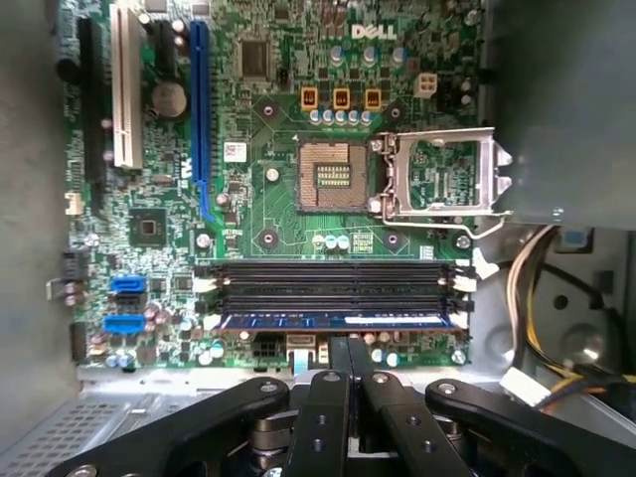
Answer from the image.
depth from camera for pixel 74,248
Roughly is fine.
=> 9 inches
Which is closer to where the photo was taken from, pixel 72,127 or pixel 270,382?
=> pixel 270,382
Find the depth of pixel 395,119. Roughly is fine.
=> 9 inches
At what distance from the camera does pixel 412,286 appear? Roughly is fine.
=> 9 inches
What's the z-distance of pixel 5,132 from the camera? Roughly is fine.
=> 7 inches
